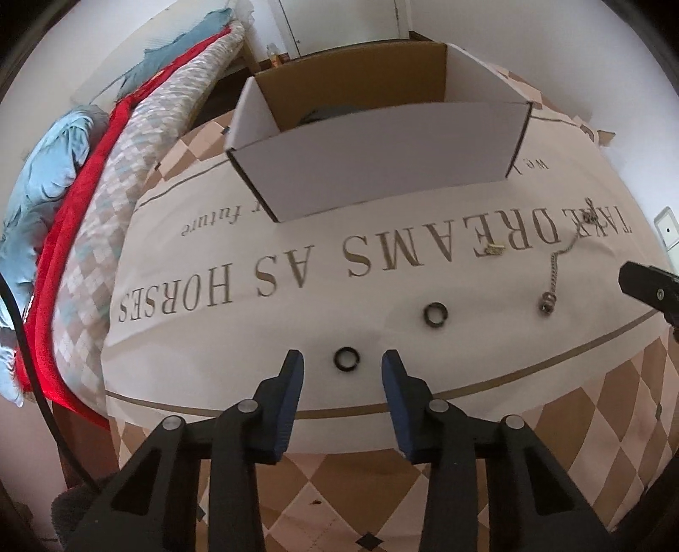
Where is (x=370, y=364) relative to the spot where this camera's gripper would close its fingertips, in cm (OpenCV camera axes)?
(1.5, 0.5, 0.1)

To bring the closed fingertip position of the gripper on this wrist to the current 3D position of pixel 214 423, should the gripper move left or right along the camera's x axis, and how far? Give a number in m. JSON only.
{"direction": "left", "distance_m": 0.042}

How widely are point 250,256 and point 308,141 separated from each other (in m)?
0.090

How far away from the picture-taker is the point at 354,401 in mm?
126

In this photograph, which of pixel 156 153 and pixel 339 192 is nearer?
pixel 339 192

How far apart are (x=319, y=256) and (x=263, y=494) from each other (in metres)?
0.152

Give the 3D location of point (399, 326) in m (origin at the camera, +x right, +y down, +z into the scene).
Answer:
(0.031, 0.020, 0.136)

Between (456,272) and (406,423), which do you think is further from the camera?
(456,272)

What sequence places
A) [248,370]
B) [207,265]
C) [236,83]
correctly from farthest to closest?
[236,83], [207,265], [248,370]

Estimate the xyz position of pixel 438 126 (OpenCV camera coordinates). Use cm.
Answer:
(5.2, -8.7, 11.3)

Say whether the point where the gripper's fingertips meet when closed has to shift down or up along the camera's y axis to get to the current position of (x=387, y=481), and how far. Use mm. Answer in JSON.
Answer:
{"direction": "down", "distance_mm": 65}

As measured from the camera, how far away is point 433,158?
0.449ft

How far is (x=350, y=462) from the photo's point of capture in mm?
114

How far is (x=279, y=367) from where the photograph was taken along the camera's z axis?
140mm

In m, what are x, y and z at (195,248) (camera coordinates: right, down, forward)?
(-0.119, -0.033, 0.188)

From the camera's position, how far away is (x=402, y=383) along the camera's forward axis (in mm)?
90

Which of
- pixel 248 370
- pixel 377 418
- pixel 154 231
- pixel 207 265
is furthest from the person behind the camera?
pixel 154 231

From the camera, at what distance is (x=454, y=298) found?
135 millimetres

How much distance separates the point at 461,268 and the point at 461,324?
0.110ft

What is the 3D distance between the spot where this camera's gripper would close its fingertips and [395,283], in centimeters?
5.1

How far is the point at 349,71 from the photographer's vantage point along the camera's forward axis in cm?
16.7

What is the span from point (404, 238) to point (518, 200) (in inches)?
3.71

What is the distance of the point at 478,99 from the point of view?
143mm

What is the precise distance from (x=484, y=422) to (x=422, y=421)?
0.023 m

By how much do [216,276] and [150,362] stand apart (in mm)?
92

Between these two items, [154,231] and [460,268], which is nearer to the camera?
[460,268]

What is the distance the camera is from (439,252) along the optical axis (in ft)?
0.481
